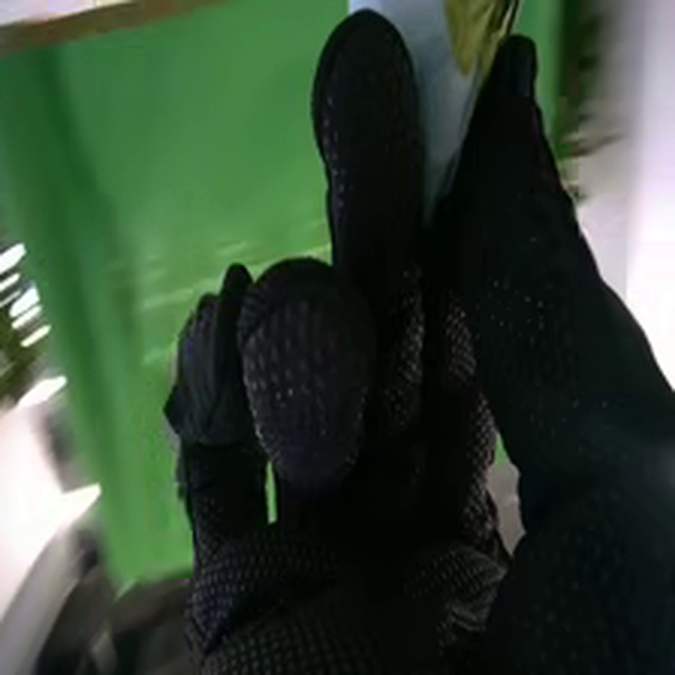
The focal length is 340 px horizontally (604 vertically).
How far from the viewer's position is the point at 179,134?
1136 mm

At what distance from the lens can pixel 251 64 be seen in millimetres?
1146

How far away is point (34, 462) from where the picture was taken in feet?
8.929

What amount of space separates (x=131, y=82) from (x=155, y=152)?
13.3cm

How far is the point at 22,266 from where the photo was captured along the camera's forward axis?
1.068 m

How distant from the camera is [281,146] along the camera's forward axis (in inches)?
47.76

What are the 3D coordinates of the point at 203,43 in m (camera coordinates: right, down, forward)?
(-0.450, -0.537, 1.108)

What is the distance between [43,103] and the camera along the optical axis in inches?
41.46

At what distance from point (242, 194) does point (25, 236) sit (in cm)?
66.7

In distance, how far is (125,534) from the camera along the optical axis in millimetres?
1322

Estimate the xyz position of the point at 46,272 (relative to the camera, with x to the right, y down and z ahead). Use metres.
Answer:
(-0.951, -0.114, 1.091)

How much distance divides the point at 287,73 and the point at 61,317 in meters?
0.887

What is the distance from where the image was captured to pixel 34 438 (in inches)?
107.11

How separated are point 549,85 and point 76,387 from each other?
180.0 centimetres

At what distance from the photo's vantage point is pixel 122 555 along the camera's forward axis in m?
1.334

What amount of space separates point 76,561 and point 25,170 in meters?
2.902

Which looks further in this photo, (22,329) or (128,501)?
(22,329)

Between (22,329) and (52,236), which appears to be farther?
(22,329)

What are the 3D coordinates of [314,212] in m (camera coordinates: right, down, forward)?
(-0.097, -0.259, 1.279)

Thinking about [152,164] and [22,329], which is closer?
[152,164]

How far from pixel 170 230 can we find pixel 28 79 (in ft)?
1.489
